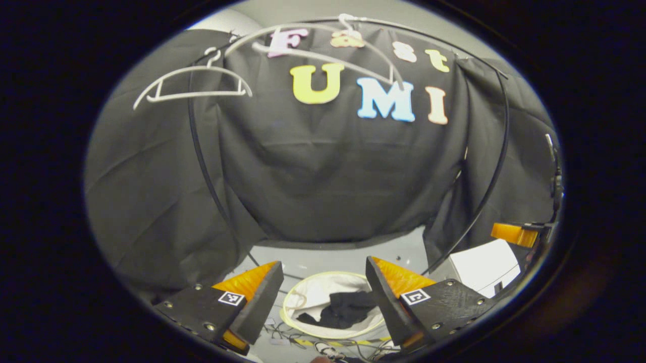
**Question:** Give me the depth of the spot at <260, 207>. Report lengths in inches. Leave out the unit.
**Answer:** 42.1

**Question:** What depth does the camera see the spot at <312, 203> at in inches? Leave out the unit.
**Answer:** 41.6

**Question:** What's the camera's distance to the spot at <310, 178> in inches? Leave out the unit.
**Answer:** 38.0

**Question:** Which has the larger depth value, the spot at <275, 246> or the spot at <277, 115>?
**Answer:** spot at <275, 246>

